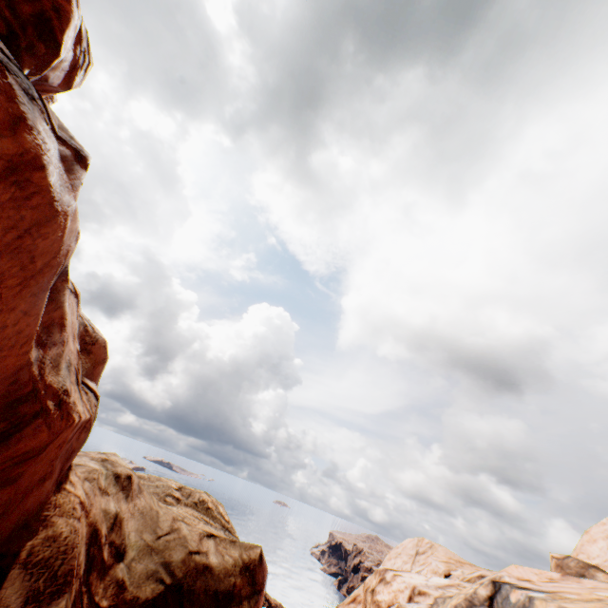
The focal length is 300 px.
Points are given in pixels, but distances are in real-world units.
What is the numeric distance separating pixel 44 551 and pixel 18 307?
406 cm

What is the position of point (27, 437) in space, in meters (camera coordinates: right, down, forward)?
(-3.89, 1.87, 4.27)

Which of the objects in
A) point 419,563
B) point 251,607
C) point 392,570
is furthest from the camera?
point 419,563

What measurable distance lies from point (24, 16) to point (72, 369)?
5.76 metres

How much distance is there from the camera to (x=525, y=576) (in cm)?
1948

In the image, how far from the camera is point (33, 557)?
4.71 meters

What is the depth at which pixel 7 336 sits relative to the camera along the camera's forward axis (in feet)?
12.6

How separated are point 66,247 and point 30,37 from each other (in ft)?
8.73

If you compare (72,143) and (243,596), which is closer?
(72,143)

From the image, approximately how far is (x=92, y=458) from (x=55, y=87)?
10112mm

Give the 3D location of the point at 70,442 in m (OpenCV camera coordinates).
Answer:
(-4.73, 2.81, 6.17)

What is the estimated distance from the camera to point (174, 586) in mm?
7457

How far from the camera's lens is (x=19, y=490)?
471 centimetres

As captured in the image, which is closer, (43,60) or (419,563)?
(43,60)

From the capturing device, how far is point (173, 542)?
8594 mm

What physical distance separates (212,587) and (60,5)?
12.1m

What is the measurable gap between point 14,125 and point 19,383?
3.36 metres

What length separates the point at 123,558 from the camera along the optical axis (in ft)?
24.7

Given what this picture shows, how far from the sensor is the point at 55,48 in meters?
4.32

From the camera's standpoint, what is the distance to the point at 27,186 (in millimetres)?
3232

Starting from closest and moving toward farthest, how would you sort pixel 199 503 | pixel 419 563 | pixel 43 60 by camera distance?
pixel 43 60
pixel 199 503
pixel 419 563

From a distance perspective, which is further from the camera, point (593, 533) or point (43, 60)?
point (593, 533)

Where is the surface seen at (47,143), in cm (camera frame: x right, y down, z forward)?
(-300, -187, 356)
